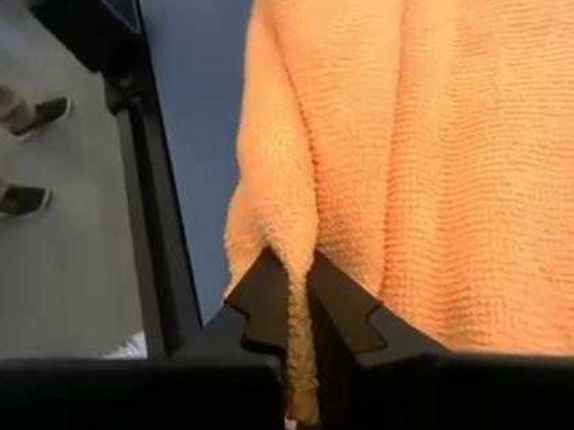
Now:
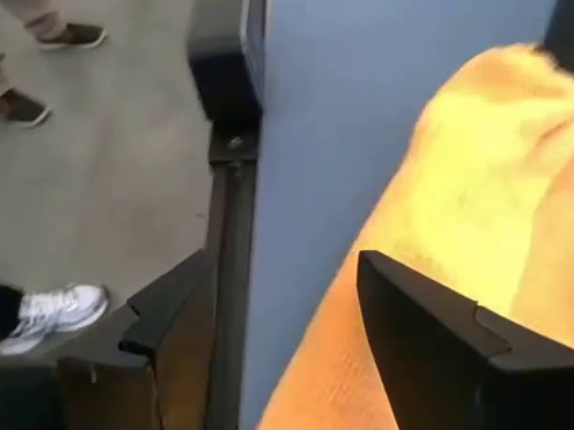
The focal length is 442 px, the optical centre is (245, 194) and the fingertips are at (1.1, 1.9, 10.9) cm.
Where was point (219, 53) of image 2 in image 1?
out of view
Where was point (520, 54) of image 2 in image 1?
out of view
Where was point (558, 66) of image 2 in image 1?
out of view
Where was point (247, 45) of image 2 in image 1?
out of view
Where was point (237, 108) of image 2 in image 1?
[111, 45]
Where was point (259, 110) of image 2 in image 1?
[138, 39]
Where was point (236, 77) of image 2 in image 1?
[82, 3]
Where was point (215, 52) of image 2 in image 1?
out of view
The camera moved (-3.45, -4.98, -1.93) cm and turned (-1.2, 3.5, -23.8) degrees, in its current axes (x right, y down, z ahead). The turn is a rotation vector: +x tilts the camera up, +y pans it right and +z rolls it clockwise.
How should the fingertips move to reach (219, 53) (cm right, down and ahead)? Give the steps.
Match in image 1: out of view, so can't triangulate
Depth by eye ≈ 18.3 cm
Right of the camera = (x − centre x) × depth / focal length = (219 − 245) × 18.3 / 442 = -1.1 cm
Down from the camera = (y − centre y) × depth / focal length = (53 − 194) × 18.3 / 442 = -5.8 cm
From the fingertips = (right, down, depth) − fingertips = (-1.1, -5.8, 18.3) − (1.1, 1.9, 10.9) = (-2.2, -7.7, 7.4) cm
Between the fingers? no
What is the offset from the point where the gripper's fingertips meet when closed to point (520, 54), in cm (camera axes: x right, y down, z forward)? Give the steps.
Match in image 1: out of view, so can't triangulate
Depth by eye ≈ 17.3 cm
Right of the camera = (x − centre x) × depth / focal length = (520 − 245) × 17.3 / 442 = 10.8 cm
Down from the camera = (y − centre y) × depth / focal length = (54 − 194) × 17.3 / 442 = -5.5 cm
From the fingertips = (right, down, depth) − fingertips = (10.8, -5.5, 17.3) − (1.1, 1.9, 10.9) = (9.7, -7.4, 6.4) cm
Between the fingers? no
